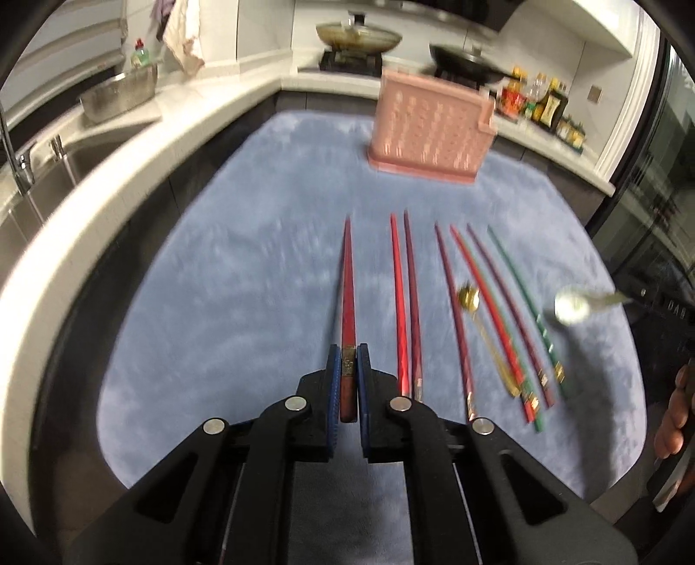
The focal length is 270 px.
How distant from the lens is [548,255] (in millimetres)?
318

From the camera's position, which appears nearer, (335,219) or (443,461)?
(443,461)

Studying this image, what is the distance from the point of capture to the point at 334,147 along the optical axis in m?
0.404

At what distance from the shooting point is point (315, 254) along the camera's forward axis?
0.259 m

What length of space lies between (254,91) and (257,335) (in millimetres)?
552

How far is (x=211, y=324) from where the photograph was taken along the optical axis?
20.2 cm

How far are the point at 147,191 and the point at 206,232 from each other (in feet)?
0.371

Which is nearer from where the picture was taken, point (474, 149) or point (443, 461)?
point (443, 461)

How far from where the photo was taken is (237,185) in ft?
1.031

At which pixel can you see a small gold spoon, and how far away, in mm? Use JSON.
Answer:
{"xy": [470, 300], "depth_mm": 236}

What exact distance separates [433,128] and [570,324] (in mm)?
320

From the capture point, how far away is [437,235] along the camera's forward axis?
29.9cm

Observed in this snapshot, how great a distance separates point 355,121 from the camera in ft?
1.613

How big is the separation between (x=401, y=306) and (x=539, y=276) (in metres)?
0.214

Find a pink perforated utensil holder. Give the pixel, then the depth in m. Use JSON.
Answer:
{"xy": [427, 130], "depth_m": 0.319}

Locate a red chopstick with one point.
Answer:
[347, 286]

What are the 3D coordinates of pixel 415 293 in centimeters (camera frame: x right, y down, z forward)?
(6.3, 1.1, 24.4)

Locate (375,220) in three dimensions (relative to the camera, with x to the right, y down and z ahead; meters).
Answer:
(0.032, -0.071, 0.301)

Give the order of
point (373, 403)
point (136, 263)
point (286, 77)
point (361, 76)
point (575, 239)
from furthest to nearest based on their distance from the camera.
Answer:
point (361, 76), point (286, 77), point (575, 239), point (136, 263), point (373, 403)

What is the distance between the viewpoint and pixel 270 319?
0.212 m
